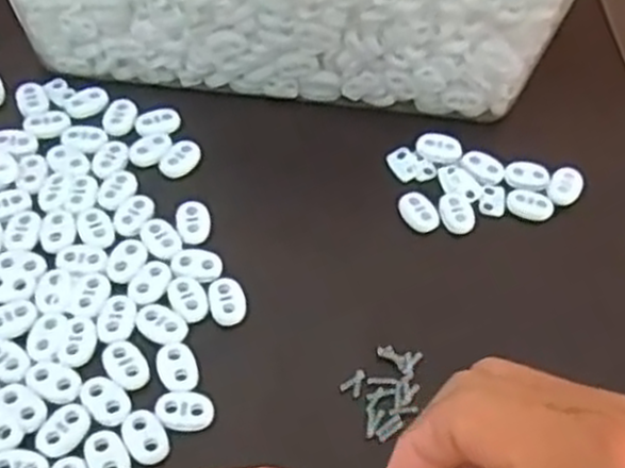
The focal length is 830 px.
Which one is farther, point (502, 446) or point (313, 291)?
point (313, 291)

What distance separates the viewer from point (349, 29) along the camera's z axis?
0.398 m

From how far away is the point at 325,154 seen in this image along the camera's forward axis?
16.48 inches

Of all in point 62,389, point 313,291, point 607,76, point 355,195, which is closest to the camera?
point 62,389

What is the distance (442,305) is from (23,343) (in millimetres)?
180

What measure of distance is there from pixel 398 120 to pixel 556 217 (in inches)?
3.76

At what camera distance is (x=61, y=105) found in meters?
0.426

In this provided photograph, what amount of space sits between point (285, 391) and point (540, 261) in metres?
0.143

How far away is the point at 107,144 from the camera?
410 mm

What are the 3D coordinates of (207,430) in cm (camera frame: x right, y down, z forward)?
(-4.1, 7.7, 32.5)

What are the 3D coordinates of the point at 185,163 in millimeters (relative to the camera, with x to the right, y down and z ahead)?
(-62, -34, 405)

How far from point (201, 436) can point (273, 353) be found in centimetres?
4.6

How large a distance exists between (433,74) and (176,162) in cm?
13.5

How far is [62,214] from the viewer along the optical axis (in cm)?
38.2

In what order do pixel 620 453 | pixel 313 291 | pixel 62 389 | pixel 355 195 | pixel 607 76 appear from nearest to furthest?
pixel 620 453 → pixel 62 389 → pixel 313 291 → pixel 355 195 → pixel 607 76

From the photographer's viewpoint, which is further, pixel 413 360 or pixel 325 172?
pixel 325 172

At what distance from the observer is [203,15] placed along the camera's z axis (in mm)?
404

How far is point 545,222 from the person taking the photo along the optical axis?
15.79 inches

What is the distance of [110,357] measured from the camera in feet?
1.109

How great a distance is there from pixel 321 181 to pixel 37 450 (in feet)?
0.590

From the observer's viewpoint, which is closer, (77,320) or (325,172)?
(77,320)

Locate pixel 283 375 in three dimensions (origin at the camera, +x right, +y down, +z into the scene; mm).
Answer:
(-12, 59, 342)

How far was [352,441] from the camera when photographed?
324mm
